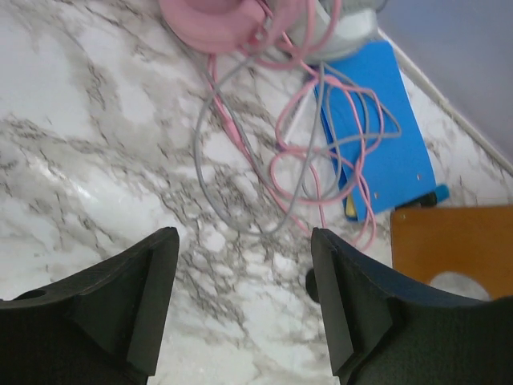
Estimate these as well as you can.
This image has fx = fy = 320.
Query: is the gripper right of the ear cup seen at 212,26
Return a boolean.
Result: true
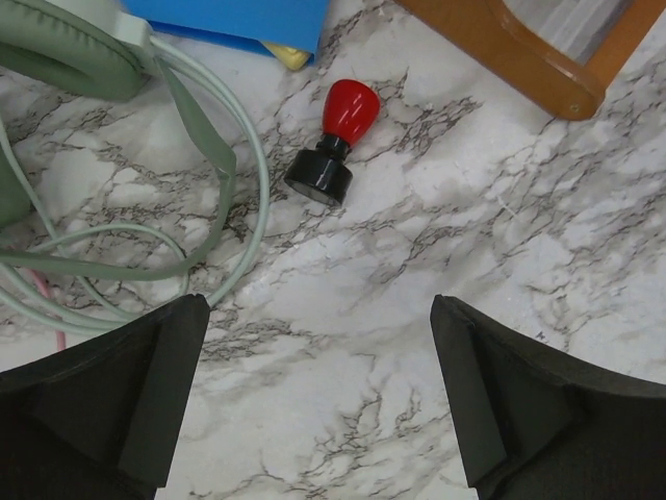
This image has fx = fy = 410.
Query: is the gripper right of the ear cup seen at 49,46
Return a boolean.
Result: true
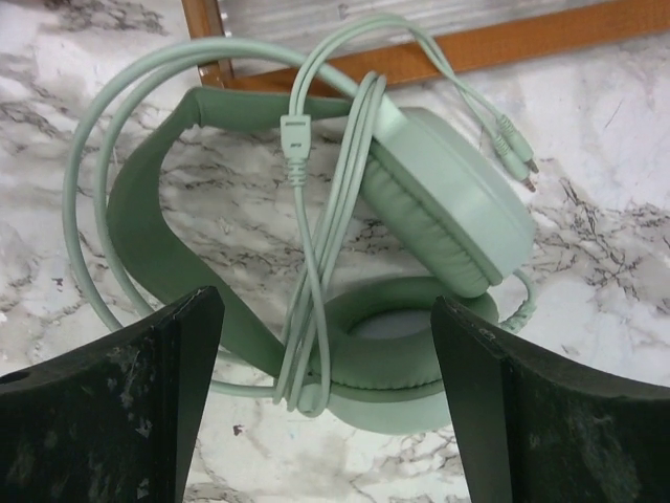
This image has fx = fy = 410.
Query: is the gripper right of the mint headphones seen at 431,188
Return a boolean.
Result: false
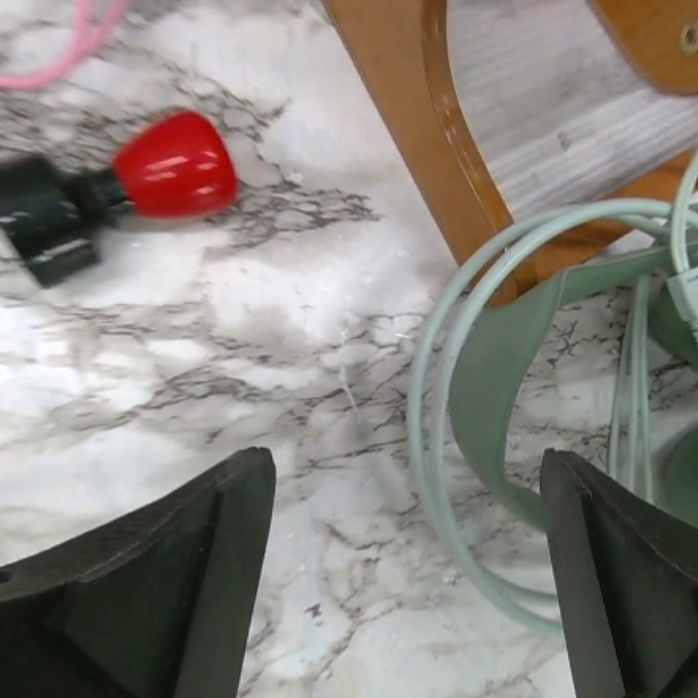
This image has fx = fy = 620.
Query: is the gripper right of the pink headset seen at 91,30
Return a boolean.
Result: true
